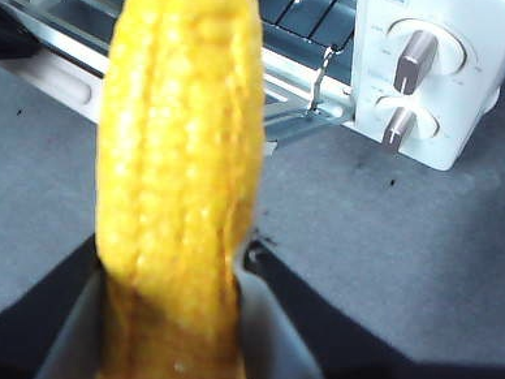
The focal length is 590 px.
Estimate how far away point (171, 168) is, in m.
0.11
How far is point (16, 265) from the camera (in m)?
0.44
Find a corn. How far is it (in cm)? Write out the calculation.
Position in the image: (181, 132)
Opposite edges: (98, 193), (254, 200)
Size in the image = sqrt((254 - 98)^2 + (200 - 193)^2) = 156 px
True size: about 3.0 cm
Distance from the camera = focal length * true size / size in the image = 590 * 3.0 / 156 = 11.3 cm
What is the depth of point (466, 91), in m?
0.28
